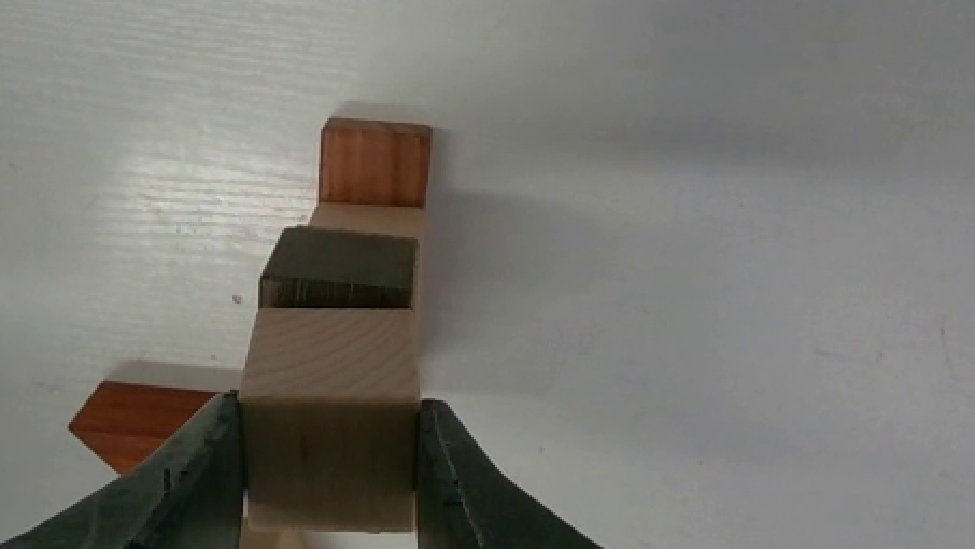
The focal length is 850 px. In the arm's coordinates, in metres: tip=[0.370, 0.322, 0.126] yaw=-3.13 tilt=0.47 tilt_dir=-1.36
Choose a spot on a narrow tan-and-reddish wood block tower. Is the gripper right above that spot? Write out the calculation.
Narrow tan-and-reddish wood block tower: at (338, 268)
Going straight down, the gripper lands at: (331, 419)
Gap right in the picture ≈ -0.003 m
Gap up in the picture ≈ 0.017 m
Picture right, in the arm's axes = (cos(yaw), sin(yaw)) = (cos(-3.13), sin(-3.13)) = (-1.000, -0.012)
Picture up, in the arm's axes = (-sin(yaw), cos(yaw)) = (0.012, -1.000)
Move = gap right × picture right + gap up × picture up = -0.003 × (-1.000, -0.012) + 0.017 × (0.012, -1.000) = (0.003, -0.017) m
Target = tip + move = (0.370, 0.322) + (0.003, -0.017) = (0.373, 0.305) m
Length of the move = √(0.003² + (-0.017)²) = 0.017 m
Lined up (within 0.02 m)? 0.017 < 0.02, so yes
